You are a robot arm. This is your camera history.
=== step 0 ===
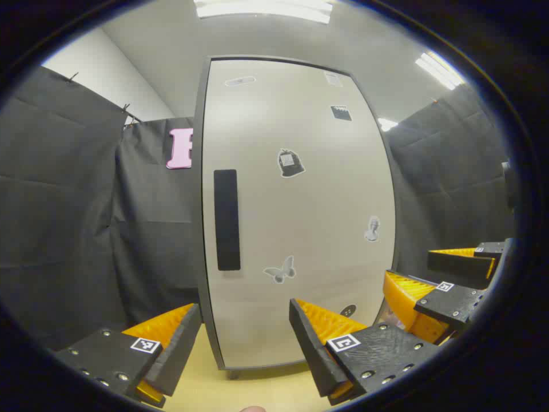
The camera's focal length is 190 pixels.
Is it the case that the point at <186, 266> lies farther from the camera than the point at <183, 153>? No
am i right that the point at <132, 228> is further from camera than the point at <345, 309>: Yes
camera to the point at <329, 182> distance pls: 0.294 m
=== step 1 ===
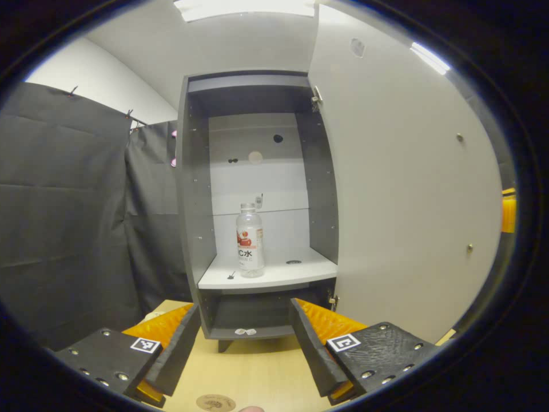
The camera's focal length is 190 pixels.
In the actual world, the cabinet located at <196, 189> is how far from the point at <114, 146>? 0.995 m
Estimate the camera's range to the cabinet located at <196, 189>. 0.495 m
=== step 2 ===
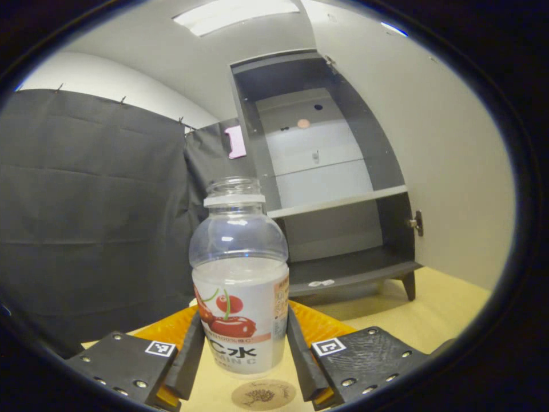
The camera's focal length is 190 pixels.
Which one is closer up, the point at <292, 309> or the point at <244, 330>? The point at <244, 330>
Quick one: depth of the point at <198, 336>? 0.088 m
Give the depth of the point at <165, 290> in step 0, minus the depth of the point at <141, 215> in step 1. -0.168 m
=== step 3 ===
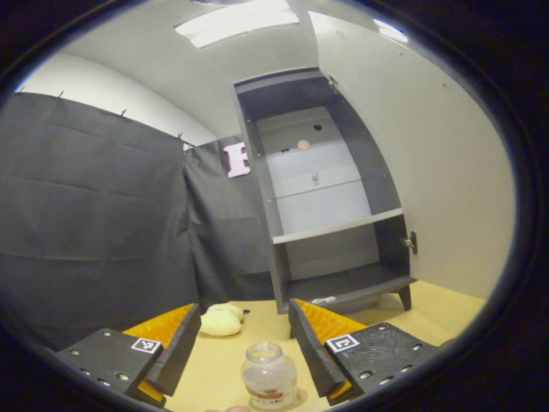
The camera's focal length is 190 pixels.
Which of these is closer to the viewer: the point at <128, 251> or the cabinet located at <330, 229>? The cabinet located at <330, 229>
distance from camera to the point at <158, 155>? 1.188 m
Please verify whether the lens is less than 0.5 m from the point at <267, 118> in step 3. No
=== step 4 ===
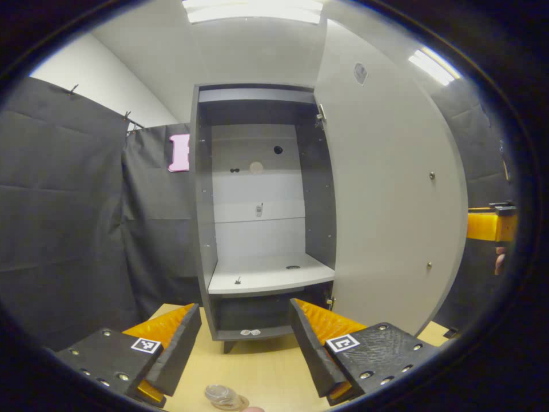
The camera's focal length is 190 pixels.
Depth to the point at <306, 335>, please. 0.089 m
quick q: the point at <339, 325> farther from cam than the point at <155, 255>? No
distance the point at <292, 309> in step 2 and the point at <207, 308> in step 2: 0.065 m
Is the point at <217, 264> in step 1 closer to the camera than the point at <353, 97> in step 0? No
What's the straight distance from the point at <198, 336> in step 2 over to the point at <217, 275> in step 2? 0.060 m
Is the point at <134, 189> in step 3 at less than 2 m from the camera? Yes
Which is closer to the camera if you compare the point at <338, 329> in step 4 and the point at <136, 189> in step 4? The point at <338, 329> in step 4
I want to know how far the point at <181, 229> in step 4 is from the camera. 0.843 m
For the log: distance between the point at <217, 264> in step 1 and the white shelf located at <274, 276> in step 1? 0.222 m
